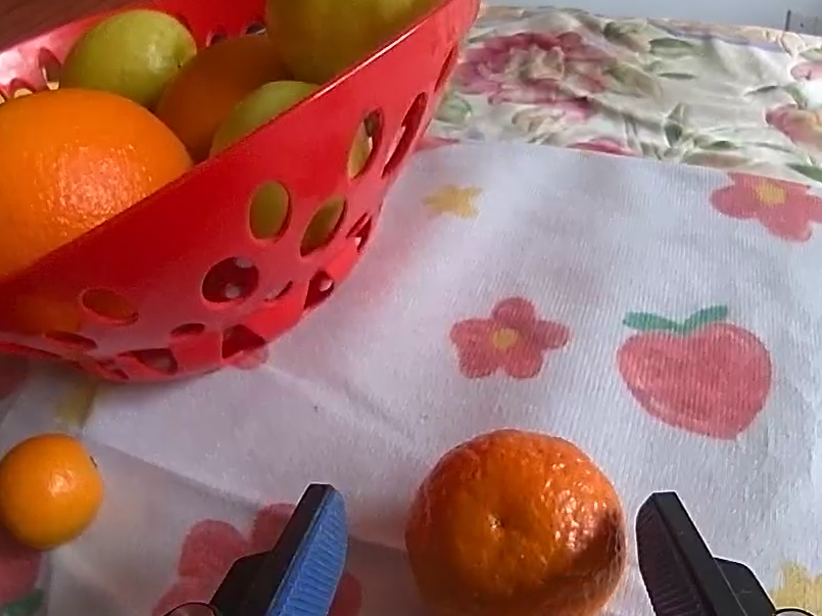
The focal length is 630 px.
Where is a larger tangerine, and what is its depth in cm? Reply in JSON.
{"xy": [514, 535], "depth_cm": 11.1}
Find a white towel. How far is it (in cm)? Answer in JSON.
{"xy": [763, 229], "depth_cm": 22.5}
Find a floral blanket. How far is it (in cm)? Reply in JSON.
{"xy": [669, 78], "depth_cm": 92.4}
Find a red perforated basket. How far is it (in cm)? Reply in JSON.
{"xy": [260, 229], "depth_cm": 13.0}
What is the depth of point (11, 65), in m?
0.21
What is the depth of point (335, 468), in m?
0.17
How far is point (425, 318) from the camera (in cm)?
20.5
